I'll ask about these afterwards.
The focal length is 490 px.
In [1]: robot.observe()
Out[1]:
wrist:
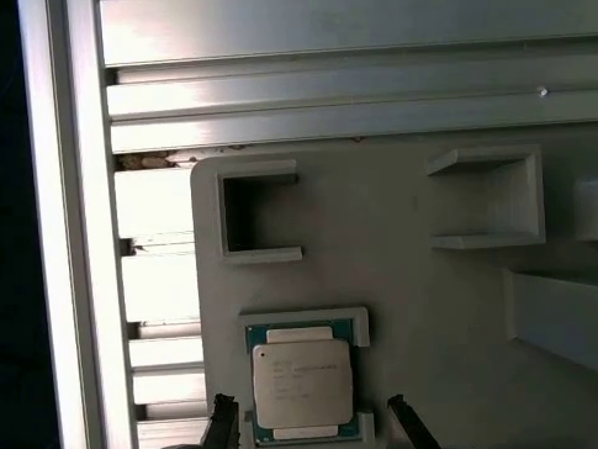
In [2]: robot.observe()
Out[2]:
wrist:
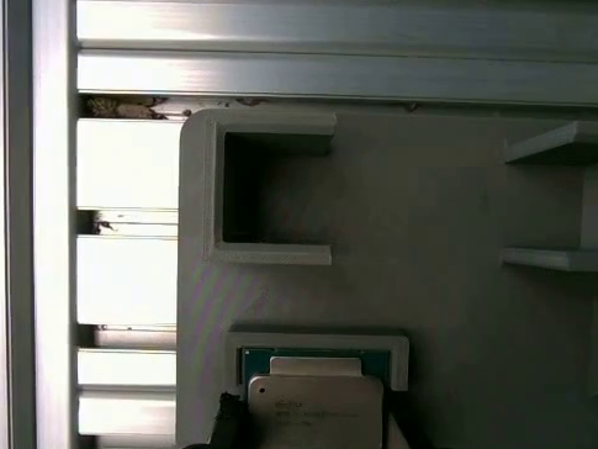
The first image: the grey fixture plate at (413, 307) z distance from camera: 225 millimeters
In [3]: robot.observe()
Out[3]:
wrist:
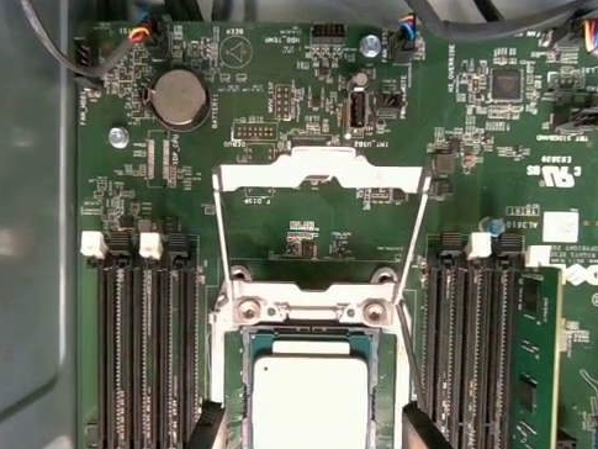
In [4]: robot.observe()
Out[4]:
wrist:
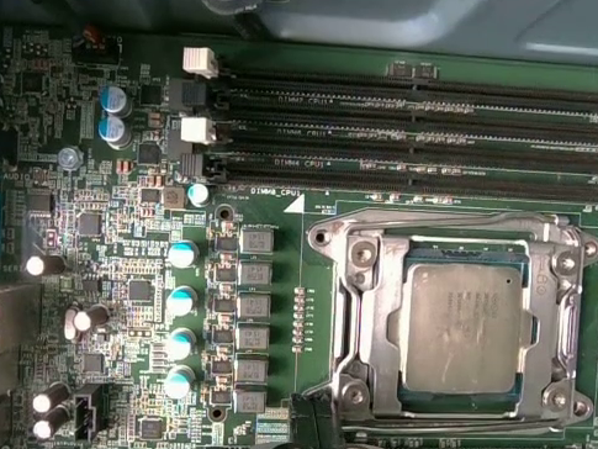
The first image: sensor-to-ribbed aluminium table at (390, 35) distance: 233 millimeters
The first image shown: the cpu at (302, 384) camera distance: 208 millimeters
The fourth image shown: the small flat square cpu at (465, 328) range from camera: 161 millimeters
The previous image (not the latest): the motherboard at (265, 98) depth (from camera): 190 millimeters
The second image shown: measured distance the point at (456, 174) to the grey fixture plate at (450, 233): 20 millimeters
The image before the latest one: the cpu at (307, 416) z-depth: 179 millimeters
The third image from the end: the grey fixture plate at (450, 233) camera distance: 163 millimeters
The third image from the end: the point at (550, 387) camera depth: 164 millimeters
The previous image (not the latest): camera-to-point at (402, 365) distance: 187 millimeters
